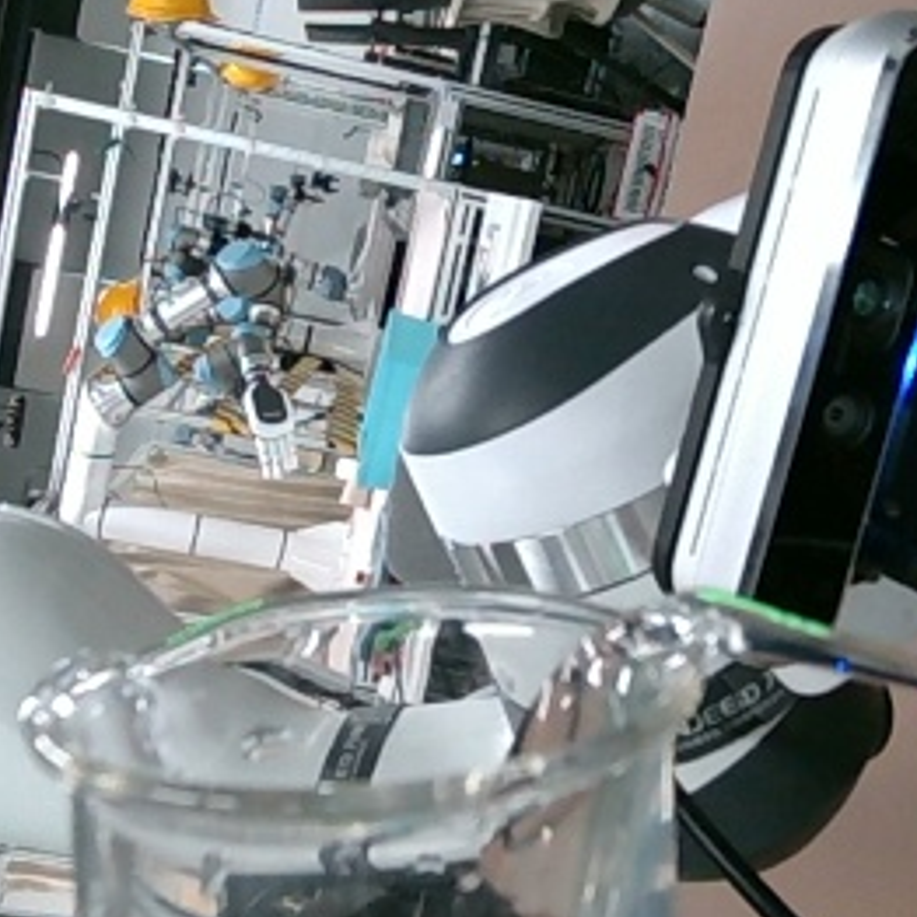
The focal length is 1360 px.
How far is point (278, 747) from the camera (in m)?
0.132
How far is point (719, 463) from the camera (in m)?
0.238
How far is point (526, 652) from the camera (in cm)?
13.8
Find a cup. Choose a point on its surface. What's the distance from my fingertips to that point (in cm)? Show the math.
Where the fingertips would meet: pixel (440, 897), depth ≈ 16.4 cm
Cup: pixel (376, 845), depth ≈ 9.4 cm
Ahead = object depth - fingertip depth = 9.4 - 16.4 = -7.0 cm
Right of the fingertips ≈ 0.0 cm
Down from the fingertips ≈ -2.9 cm
Total distance = √(ahead² + right² + down²) = √((-7.0)² + 0.0² + (-2.9)²) = 7.6 cm
